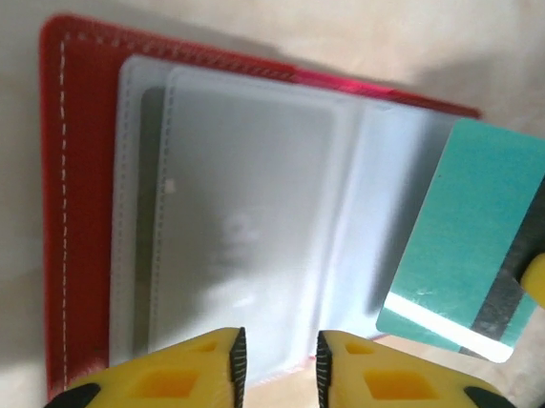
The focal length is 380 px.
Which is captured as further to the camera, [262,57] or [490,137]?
[490,137]

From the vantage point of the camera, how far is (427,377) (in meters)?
0.07

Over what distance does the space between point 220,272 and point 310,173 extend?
0.04 meters

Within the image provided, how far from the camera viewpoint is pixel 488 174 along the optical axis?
12.7cm

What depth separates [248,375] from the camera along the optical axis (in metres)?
0.12

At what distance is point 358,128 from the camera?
11.6cm

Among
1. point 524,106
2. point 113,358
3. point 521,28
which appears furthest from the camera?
point 524,106

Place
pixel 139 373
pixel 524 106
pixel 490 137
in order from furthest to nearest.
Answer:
pixel 524 106 > pixel 490 137 > pixel 139 373

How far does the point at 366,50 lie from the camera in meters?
0.12

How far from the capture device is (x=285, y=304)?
12.1cm

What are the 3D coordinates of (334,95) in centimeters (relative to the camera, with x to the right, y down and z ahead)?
(1.8, -3.2, 11.1)

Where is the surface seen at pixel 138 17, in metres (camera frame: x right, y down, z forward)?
(-0.029, -0.040, 0.081)

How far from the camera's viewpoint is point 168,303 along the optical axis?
0.10 meters

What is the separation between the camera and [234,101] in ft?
0.30

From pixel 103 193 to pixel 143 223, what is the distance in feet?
0.04

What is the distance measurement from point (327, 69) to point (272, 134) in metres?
0.03

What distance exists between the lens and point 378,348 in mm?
78

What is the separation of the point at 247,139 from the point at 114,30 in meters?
0.04

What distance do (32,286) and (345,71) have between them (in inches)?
4.01

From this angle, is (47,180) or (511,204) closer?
(47,180)

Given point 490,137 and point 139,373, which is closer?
point 139,373

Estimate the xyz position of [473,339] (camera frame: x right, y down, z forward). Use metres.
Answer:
(0.080, 0.054, 0.145)

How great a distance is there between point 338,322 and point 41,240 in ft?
0.33
